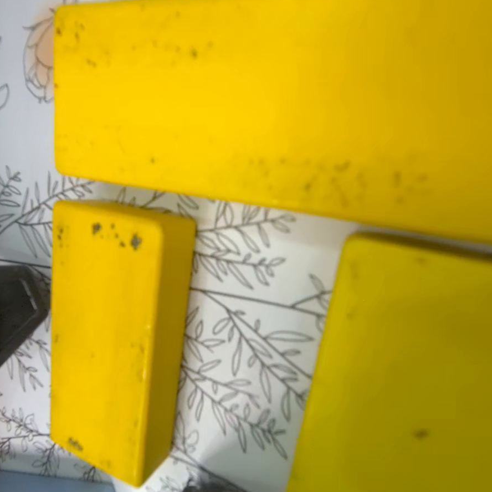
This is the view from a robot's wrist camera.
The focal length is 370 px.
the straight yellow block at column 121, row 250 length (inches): 2.4
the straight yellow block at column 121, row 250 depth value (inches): 3.1
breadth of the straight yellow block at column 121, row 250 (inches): 1.2
